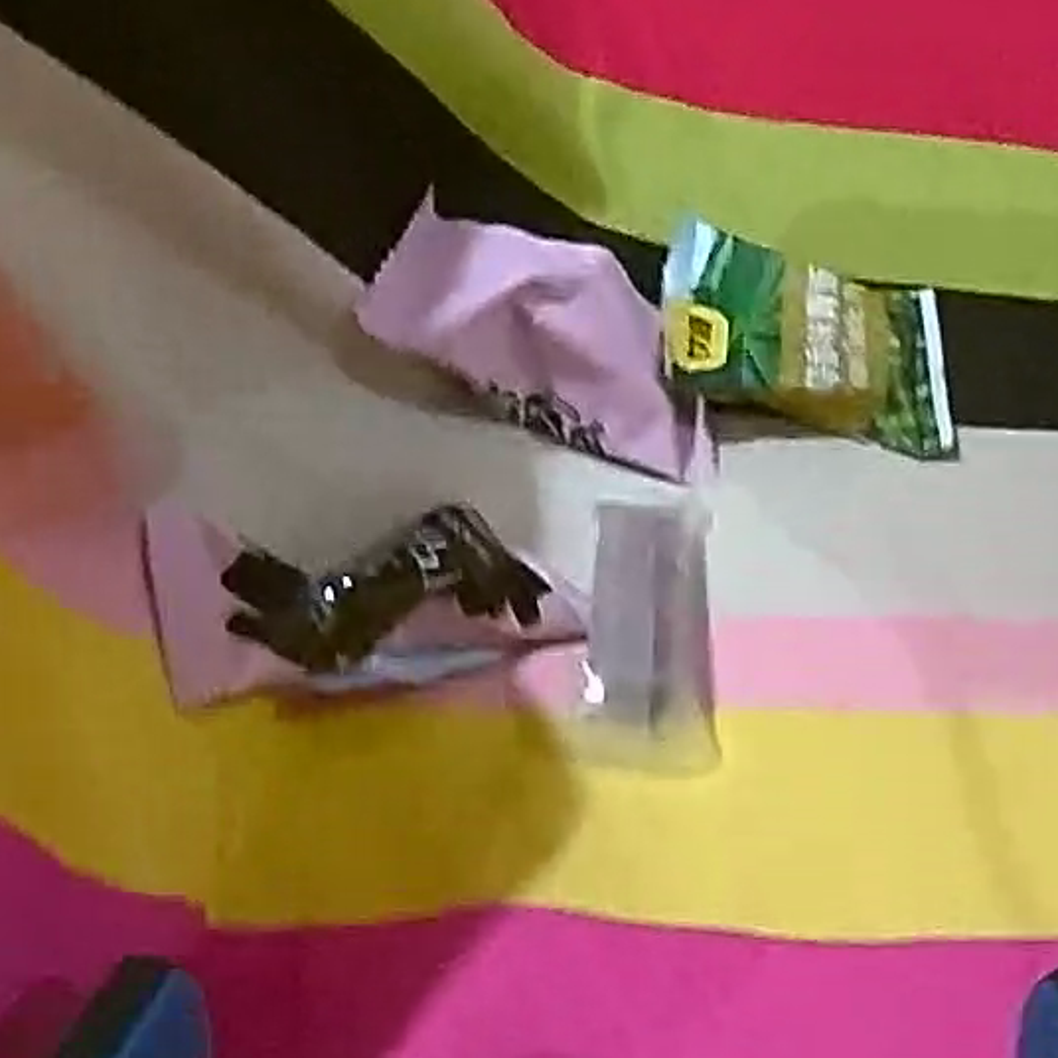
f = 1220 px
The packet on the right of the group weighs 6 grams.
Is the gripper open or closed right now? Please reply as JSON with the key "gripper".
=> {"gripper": "open"}
Jaw opening for the pink wrapper at pixel column 551, row 330? Report lengths in meters.
=> 0.036 m
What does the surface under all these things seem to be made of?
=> It seems to be made of fabric.
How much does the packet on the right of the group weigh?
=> It weighs 6 grams.
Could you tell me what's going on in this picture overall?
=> A few wrappers and packets lie close together on a brightly striped cloth, including pink ones, a green and yellow one, a shiny dark twisted one and a clear, see-through item. Two blue gripper tips show at the bottom corners, and the left side of the view is blurred.
Next, the distance between the green-yellow packet at pixel column 818, row 340 and the striped cloth at pixel column 828, row 824. Report lengths in meters.
=> 0.116 m
